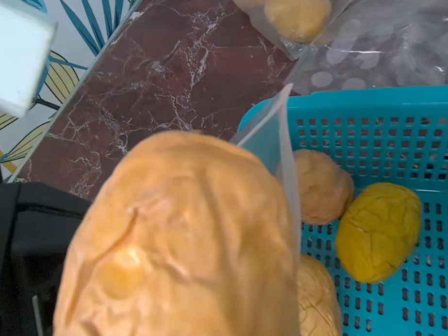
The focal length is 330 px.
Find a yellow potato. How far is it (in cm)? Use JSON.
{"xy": [379, 228], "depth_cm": 27.4}
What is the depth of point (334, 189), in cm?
29.4
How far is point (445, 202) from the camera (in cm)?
30.4
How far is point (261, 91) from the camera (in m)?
0.444
